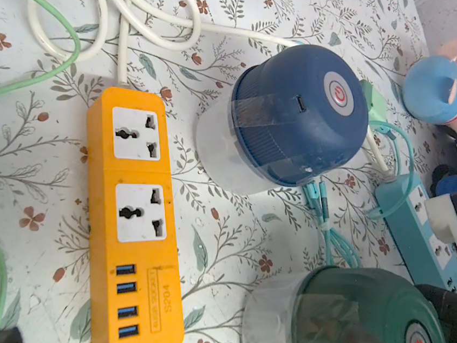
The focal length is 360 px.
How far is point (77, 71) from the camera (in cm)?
26.7
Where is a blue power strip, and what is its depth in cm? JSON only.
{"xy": [407, 207], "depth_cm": 38.8}
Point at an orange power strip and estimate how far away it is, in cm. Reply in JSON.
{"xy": [133, 225], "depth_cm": 22.2}
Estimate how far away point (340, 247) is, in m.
0.355
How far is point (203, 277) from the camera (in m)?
0.272
